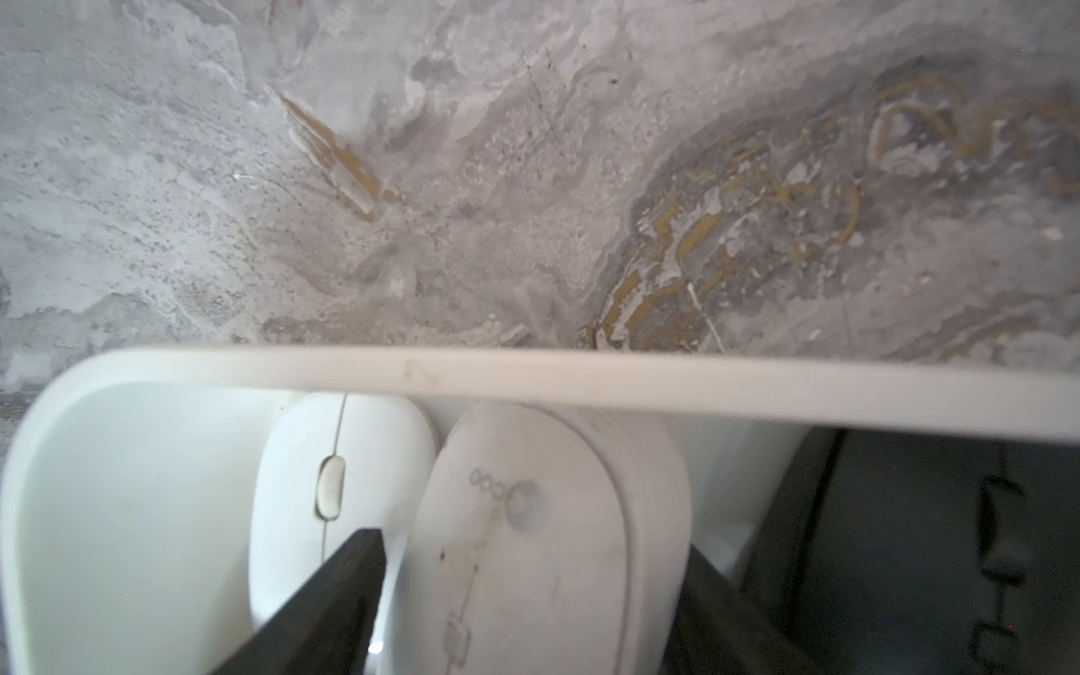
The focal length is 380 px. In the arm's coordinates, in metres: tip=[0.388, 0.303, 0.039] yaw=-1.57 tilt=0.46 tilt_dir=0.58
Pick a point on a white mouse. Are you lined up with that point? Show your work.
White mouse: pixel (346, 460)
Going straight down, the gripper lands at: (520, 547)
Gap right in the image ≈ -0.049 m
Gap up in the image ≈ 0.016 m
Image right, in the arm's axes = (cos(yaw), sin(yaw)) = (cos(-1.57), sin(-1.57)) = (0.001, -1.000)
Image up, in the arm's axes = (-sin(yaw), cos(yaw)) = (1.000, 0.001)
Move = gap right × image right + gap up × image up = -0.049 × (0.001, -1.000) + 0.016 × (1.000, 0.001) = (0.016, 0.049) m
Target = tip + move = (0.388, 0.303) + (0.016, 0.049) = (0.404, 0.352) m
Length of the move = √(0.016² + 0.049²) = 0.052 m
Lined up (within 0.02 m)? 0.052 ≥ 0.02, so no
